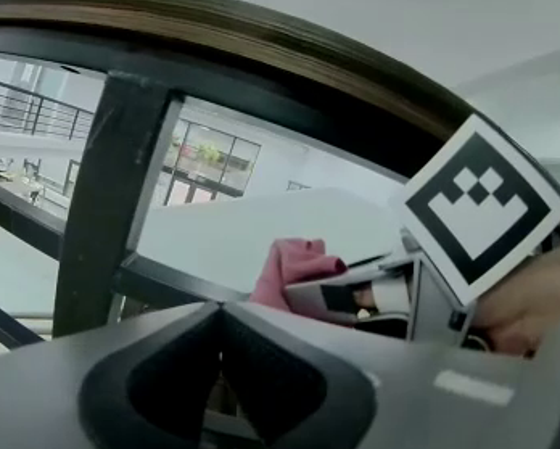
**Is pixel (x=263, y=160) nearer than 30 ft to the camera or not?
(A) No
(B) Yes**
B

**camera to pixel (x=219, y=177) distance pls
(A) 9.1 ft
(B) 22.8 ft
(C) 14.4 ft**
B

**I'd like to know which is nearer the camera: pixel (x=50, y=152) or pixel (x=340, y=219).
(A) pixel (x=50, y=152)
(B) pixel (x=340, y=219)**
B

